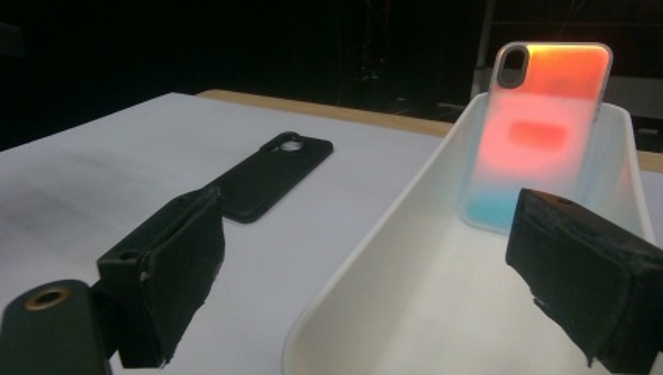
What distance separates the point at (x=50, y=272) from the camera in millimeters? 267
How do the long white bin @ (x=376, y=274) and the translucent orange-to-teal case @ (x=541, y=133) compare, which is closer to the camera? long white bin
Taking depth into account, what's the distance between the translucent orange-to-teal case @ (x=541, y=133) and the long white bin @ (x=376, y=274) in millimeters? 191
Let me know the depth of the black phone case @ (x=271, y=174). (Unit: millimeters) 357
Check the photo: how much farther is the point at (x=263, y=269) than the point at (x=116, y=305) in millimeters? 194
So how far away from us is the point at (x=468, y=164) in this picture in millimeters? 277
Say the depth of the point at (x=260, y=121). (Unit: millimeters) 505
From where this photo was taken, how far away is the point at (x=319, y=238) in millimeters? 283
